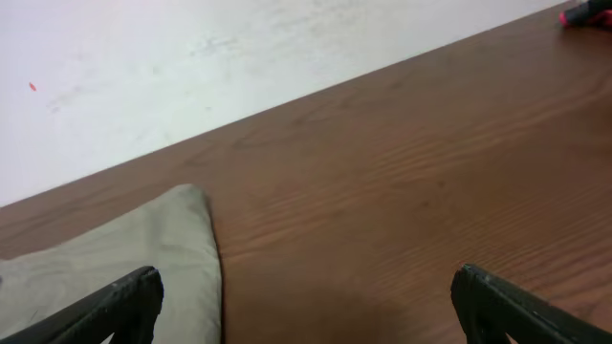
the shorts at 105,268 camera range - 31.7 centimetres
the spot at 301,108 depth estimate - 58.6 centimetres
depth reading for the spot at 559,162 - 33.6 centimetres
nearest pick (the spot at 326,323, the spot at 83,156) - the spot at 326,323
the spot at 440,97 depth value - 50.6 centimetres
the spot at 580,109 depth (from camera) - 40.3 centimetres
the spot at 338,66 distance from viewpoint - 62.4 centimetres
